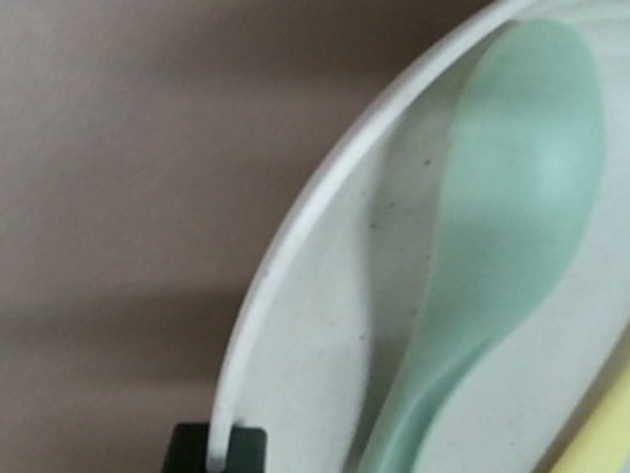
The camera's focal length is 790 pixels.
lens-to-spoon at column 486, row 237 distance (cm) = 16.4
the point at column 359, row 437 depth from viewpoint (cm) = 17.9
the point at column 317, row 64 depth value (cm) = 21.2
